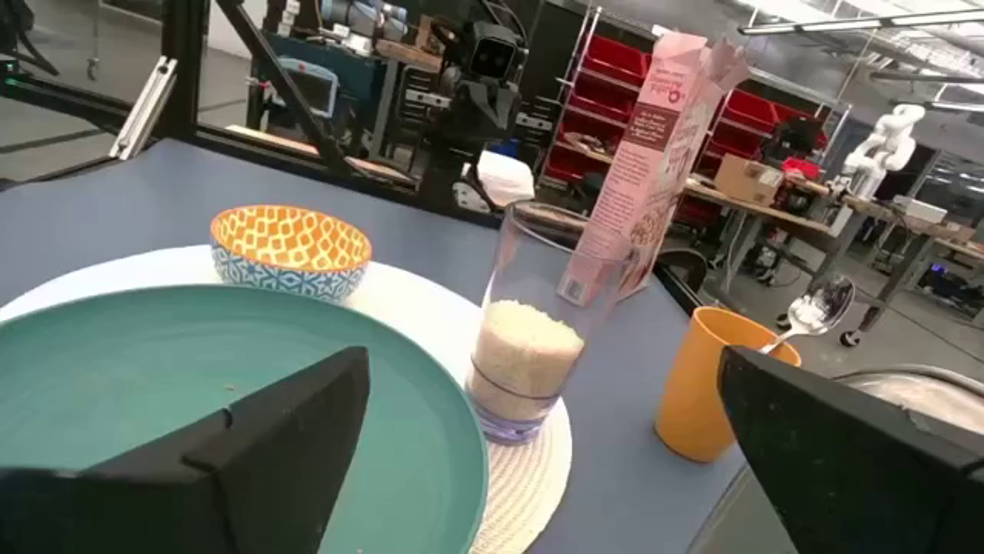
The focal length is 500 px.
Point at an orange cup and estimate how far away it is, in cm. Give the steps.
Position in the image: (692, 420)
Endpoints: (682, 454), (738, 314)
Span in pixels = sqrt((738 - 682)^2 + (454 - 314)^2) = 151 px
True span ≈ 11.7 cm
Distance from the camera = focal length * true span / span in pixels = 500 * 11.7 / 151 = 38.7 cm
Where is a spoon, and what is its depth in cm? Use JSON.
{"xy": [818, 310], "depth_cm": 36.4}
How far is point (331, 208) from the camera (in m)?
0.610
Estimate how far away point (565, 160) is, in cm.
359.6
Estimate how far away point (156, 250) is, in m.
0.410
